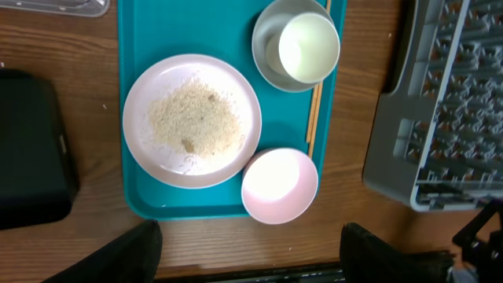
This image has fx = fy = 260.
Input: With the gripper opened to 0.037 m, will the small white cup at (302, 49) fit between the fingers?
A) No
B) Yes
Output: A
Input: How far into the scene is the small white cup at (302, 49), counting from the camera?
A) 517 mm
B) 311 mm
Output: B
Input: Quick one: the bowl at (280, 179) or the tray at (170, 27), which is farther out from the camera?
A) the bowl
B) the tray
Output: A
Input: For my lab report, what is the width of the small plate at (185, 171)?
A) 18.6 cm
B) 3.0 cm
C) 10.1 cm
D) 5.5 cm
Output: A
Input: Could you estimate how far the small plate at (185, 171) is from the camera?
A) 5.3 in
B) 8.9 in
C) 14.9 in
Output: C
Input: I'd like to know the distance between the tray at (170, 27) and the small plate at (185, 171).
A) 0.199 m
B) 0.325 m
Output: A
